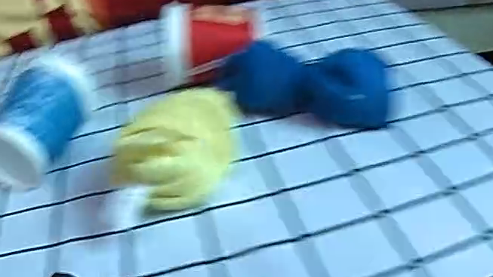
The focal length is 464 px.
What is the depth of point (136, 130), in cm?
24.6
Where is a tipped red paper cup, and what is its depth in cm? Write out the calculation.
Position in the image: (212, 40)
Endpoints: (164, 46), (258, 34)
Size in the image = sqrt((258 - 164)^2 + (46 - 34)^2) = 95 px
Real size ≈ 7.5 cm
Distance = focal length * real size / size in the image = 464 * 7.5 / 95 = 36.6 cm
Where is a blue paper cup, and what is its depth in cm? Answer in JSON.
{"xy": [34, 123], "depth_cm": 27.0}
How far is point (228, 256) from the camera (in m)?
0.232
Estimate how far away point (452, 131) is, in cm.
30.1
